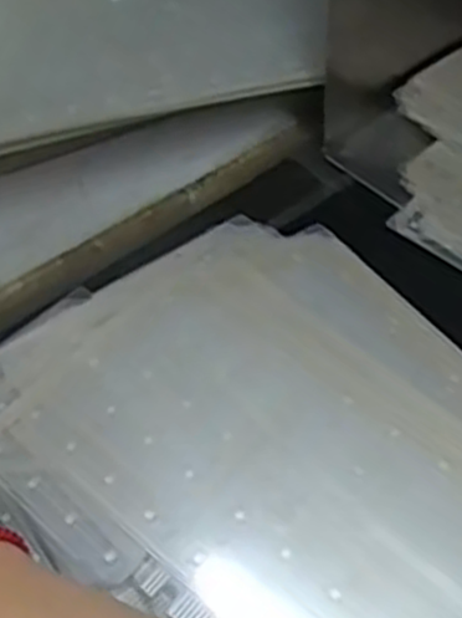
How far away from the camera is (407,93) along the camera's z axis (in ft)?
1.523

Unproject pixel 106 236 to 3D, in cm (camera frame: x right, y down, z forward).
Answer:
(-5.9, -3.4, 43.8)

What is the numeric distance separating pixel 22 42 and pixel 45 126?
0.054m

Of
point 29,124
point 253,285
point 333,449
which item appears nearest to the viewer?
point 333,449

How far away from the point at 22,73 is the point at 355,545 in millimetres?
255

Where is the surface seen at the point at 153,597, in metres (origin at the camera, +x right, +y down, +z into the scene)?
(-0.024, 0.087, 0.287)

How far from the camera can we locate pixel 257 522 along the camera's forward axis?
0.979ft

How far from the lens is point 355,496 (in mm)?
302

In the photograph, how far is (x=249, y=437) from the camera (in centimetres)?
31.7

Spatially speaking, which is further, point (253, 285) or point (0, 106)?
point (0, 106)

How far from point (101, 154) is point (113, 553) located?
224 millimetres

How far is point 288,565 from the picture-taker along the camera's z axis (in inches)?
11.44

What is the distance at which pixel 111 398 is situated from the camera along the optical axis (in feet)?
1.074

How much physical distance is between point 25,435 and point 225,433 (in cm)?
7.0

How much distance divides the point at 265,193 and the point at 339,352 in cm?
13.4

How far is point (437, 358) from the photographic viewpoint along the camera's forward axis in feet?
1.104

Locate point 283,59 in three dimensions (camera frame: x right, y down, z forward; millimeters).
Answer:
(26, -121, 446)

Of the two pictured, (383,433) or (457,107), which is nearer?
(383,433)

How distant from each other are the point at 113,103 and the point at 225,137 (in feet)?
0.224

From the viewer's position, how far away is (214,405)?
324 mm

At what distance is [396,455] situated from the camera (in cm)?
31.1

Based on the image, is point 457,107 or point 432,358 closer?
point 432,358

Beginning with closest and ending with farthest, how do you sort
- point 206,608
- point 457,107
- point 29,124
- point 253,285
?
point 206,608 < point 253,285 < point 29,124 < point 457,107
